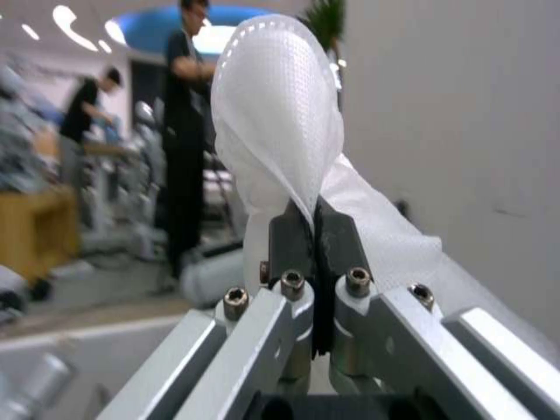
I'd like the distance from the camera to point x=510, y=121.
118 centimetres
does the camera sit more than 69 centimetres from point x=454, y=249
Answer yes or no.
Yes
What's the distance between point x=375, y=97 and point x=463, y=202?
82 centimetres
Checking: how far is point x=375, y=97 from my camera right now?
192 centimetres
